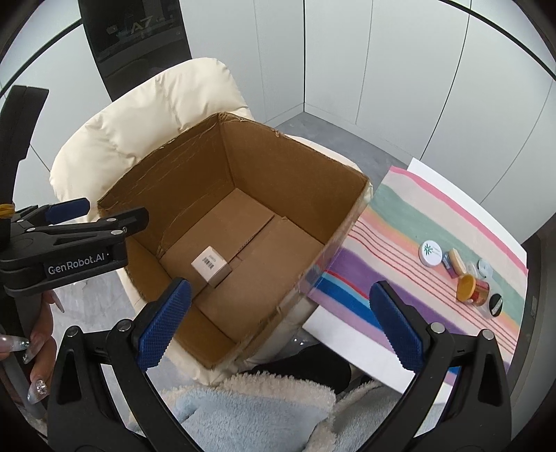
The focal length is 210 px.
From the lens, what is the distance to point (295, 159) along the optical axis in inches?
12.25

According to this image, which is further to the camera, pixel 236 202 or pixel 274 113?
pixel 274 113

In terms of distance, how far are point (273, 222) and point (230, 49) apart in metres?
0.871

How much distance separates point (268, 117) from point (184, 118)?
90.6 cm

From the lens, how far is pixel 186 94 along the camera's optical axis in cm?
40.7

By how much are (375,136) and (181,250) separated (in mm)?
1232

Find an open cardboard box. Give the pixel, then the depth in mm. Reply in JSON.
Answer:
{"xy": [181, 181], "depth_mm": 380}

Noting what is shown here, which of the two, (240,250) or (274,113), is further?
(274,113)

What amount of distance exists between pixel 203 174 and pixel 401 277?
0.444 m

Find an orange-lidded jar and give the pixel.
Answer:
[471, 289]

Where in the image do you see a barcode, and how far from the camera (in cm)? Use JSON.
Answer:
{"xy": [206, 260], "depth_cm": 36.7}

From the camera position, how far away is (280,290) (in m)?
0.384

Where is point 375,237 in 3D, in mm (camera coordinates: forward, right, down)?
(390, 190, 35)

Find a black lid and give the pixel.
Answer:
[495,304]

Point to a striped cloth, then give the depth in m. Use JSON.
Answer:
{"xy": [400, 216], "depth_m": 0.413}

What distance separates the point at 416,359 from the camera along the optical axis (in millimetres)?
58

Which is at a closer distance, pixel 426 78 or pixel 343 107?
pixel 426 78

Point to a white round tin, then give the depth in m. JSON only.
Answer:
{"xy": [431, 253], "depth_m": 0.348}

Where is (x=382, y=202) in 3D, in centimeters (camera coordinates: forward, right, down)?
(42.3, 22.3, -3.7)

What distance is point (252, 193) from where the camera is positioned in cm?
48.8

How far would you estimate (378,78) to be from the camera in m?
0.868

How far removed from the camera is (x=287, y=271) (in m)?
0.405

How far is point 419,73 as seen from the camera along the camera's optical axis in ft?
2.216
